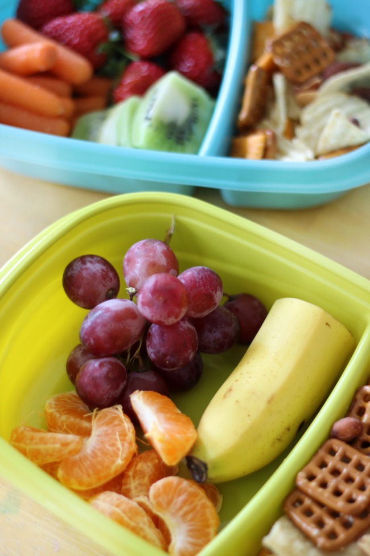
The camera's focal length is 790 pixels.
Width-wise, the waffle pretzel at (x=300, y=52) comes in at 0.030 metres.
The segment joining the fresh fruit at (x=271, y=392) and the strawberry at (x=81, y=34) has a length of 0.225 metres.
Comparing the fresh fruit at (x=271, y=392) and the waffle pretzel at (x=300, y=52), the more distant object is the waffle pretzel.
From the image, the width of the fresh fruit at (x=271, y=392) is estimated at 0.033 metres.
